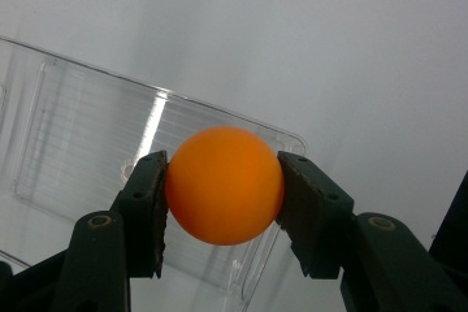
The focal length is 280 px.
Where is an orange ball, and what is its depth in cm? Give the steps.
Location: (225, 177)
Edges: (198, 133), (251, 238)
Apparent size = sqrt((251 - 198)^2 + (238 - 133)^2) = 118 px
Real size ≈ 3.5 cm
Depth = focal length * real size / apparent size = 280 * 3.5 / 118 = 8.3 cm
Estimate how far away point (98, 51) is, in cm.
27.8
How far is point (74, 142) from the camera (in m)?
0.291
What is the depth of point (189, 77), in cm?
26.0
